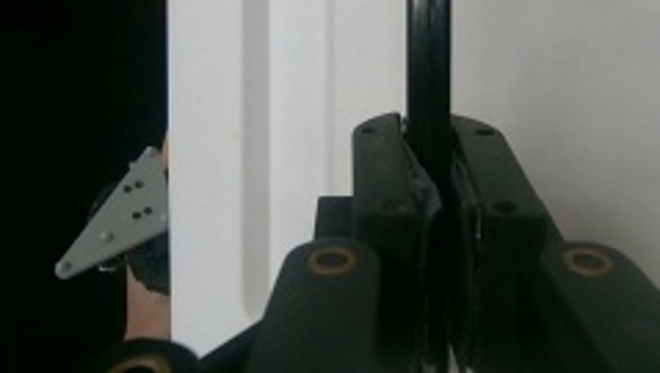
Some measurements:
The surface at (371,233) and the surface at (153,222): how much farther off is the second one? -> 29.6 cm
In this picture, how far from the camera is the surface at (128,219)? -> 37.7 cm
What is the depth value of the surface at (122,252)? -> 38.1 cm
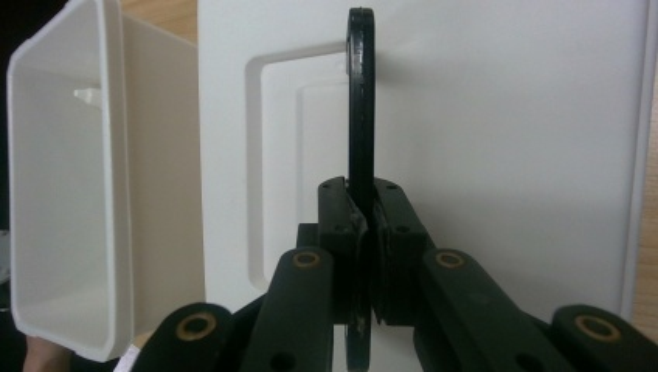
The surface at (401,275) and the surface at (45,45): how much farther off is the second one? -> 19.8 cm
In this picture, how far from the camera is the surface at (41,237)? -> 30.9 cm
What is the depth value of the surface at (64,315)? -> 28.4 cm
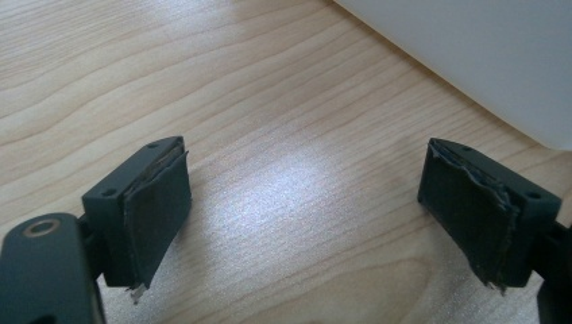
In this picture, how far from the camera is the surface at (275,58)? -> 13.3 cm
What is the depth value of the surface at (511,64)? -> 10.4 cm
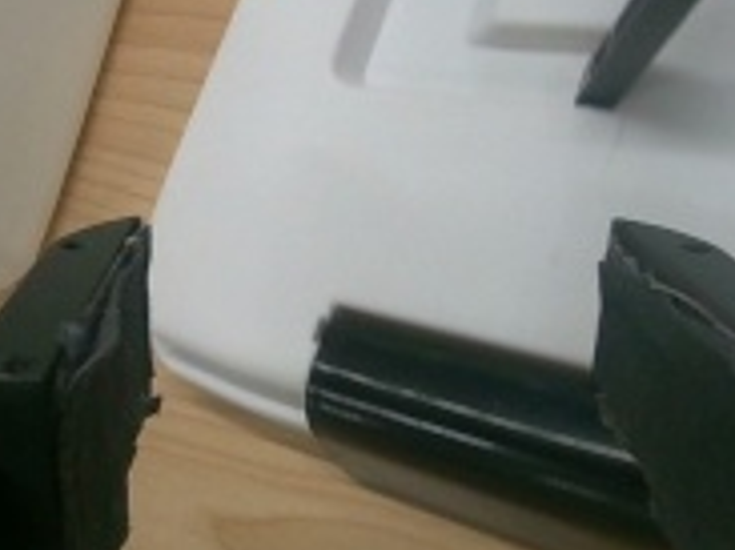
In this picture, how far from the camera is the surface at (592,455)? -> 13.6 cm
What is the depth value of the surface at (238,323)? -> 16.8 cm
